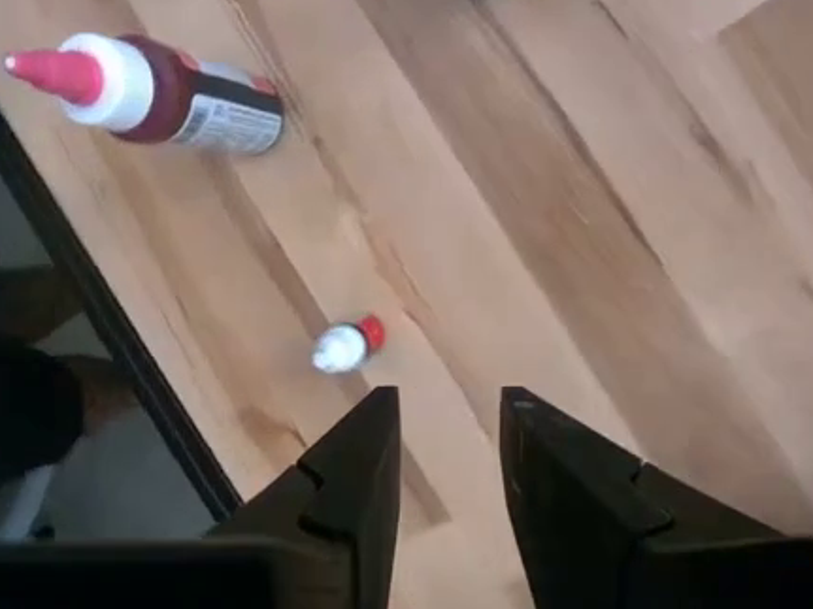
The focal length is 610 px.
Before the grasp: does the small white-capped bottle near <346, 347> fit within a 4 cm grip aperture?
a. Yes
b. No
a.

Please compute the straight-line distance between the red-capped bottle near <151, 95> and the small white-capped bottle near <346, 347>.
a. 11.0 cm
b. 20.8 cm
a.

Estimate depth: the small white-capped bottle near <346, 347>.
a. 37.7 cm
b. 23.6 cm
b.

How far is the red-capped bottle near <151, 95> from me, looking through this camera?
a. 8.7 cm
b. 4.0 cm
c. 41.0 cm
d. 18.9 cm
d.

